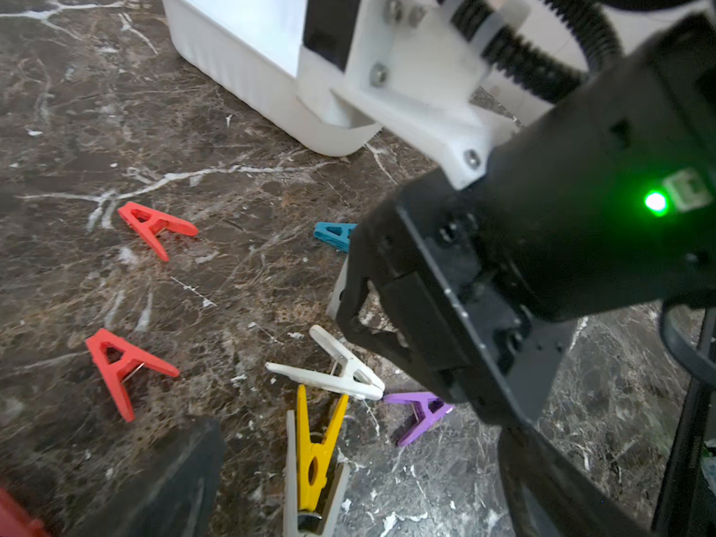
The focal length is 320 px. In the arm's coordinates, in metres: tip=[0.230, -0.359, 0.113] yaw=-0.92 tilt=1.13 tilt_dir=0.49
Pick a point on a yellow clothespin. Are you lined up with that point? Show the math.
Yellow clothespin: pixel (313, 453)
Going straight down, the gripper lands at: (303, 462)
Error right in the image ≈ 0.005 m
Error up in the image ≈ 0.004 m
Image right, in the arm's axes = (cos(yaw), sin(yaw)) = (cos(-0.92), sin(-0.92)) = (0.606, -0.796)
Image up, in the arm's axes = (-sin(yaw), cos(yaw)) = (0.796, 0.606)
Move = error right × image right + error up × image up = 0.005 × (0.606, -0.796) + 0.004 × (0.796, 0.606) = (0.006, -0.002) m
Goal = tip + move = (0.230, -0.359) + (0.006, -0.002) = (0.236, -0.361) m
Distance to move = √(0.006² + (-0.002)²) = 0.006 m
Lined up (within 0.02 m)? 0.006 < 0.02, so yes
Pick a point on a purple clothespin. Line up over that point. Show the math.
Purple clothespin: pixel (429, 406)
Going straight down, the gripper lands at: (303, 462)
Error right in the image ≈ 0.084 m
Error up in the image ≈ 0.031 m
Image right, in the arm's axes = (cos(yaw), sin(yaw)) = (cos(-0.92), sin(-0.92)) = (0.606, -0.796)
Image up, in the arm's axes = (-sin(yaw), cos(yaw)) = (0.796, 0.606)
Move = error right × image right + error up × image up = 0.084 × (0.606, -0.796) + 0.031 × (0.796, 0.606) = (0.076, -0.048) m
Goal = tip + move = (0.230, -0.359) + (0.076, -0.048) = (0.306, -0.407) m
Distance to move = √(0.076² + (-0.048)²) = 0.090 m
Lined up before the move (within 0.02 m)? 0.090 ≥ 0.02, so no
